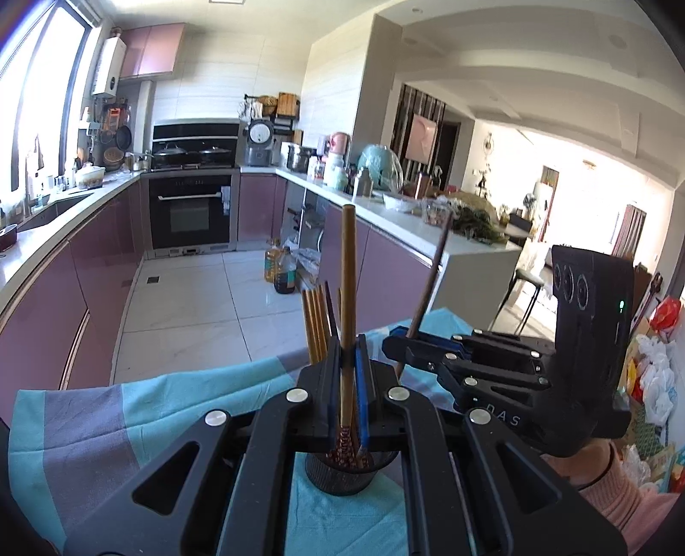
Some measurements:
Q: How far from the camera would you say the spot at (326, 448) is in cm?
A: Roughly 7 cm from the viewpoint.
Q: How far does the spot at (267, 288) lie from the point of view of this shot in cm?
A: 195 cm.
Q: Pick the farther one: the spot at (485, 150) or the spot at (303, 155).
A: The spot at (485, 150) is deeper.
Q: What distance is there between the spot at (480, 188) and the spot at (254, 198) in cm?
A: approx 396 cm
Q: Estimate the camera's range to the spot at (254, 198). Measure in cm.
A: Estimated at 229 cm.
Q: From where this photo was taken, how far away is the spot at (480, 188) in cm?
A: Approximately 423 cm.
Q: What's the z-distance of the spot at (504, 89) from the camera in cm?
A: Depth: 234 cm.
